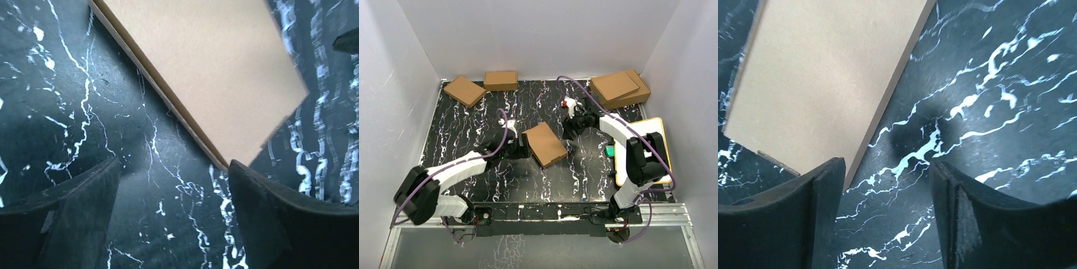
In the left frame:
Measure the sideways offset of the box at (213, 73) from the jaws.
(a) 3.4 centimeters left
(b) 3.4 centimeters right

b

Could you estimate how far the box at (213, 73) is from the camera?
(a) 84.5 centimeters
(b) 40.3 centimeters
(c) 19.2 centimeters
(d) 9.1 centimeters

c

